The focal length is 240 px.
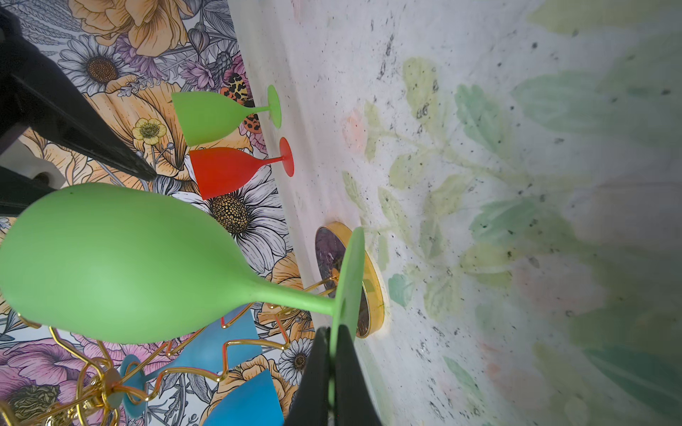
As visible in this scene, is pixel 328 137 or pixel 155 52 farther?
pixel 155 52

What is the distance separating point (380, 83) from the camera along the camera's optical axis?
199 mm

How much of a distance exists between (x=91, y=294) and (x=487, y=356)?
231mm

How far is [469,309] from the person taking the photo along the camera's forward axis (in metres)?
0.179

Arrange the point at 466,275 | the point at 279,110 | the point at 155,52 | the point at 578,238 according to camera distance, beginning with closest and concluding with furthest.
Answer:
the point at 578,238 < the point at 466,275 < the point at 279,110 < the point at 155,52

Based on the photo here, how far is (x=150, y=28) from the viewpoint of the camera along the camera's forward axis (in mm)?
564

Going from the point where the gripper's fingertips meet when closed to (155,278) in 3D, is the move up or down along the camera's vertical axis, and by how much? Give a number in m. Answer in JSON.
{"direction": "up", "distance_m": 0.025}

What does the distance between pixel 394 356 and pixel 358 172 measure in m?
0.218

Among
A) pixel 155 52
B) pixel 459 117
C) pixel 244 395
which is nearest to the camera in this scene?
pixel 459 117

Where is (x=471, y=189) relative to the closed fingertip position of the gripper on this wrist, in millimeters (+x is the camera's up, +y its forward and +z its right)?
(60, 59, 89)

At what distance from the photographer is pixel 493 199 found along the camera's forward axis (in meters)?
0.142

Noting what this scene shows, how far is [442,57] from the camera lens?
0.147m

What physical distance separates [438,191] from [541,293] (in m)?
0.080

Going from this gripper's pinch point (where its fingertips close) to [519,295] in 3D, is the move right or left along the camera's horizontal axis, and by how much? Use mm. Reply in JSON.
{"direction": "right", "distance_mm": 113}

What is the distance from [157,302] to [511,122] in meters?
0.178

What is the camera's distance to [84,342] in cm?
51.2

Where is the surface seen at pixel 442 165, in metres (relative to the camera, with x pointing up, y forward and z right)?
(0.026, 0.167, 0.077)

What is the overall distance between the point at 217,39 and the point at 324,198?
0.548m

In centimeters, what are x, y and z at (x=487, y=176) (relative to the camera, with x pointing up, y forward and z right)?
(1.6, 14.2, 9.2)

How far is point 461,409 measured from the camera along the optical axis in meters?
0.214

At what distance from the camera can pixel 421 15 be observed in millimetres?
152

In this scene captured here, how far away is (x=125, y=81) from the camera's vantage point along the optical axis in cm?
54.4

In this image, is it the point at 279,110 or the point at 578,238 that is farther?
the point at 279,110

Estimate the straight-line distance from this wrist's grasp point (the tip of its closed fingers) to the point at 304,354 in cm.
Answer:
72.7

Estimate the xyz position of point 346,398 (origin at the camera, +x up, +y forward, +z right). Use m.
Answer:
(-0.047, 0.063, 0.004)

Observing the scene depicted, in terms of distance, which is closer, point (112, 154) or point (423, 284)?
point (112, 154)

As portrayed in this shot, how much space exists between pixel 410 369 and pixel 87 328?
290 mm
